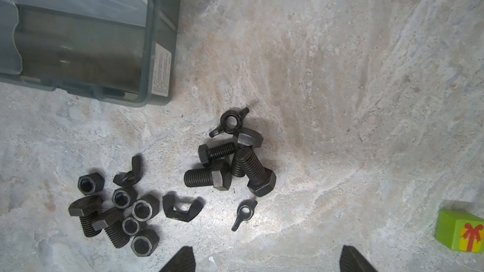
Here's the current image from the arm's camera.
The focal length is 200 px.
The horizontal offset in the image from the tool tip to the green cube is 18cm right.
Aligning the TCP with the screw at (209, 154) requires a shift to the left.
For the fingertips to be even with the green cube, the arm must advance 7cm.
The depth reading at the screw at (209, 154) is 19cm.
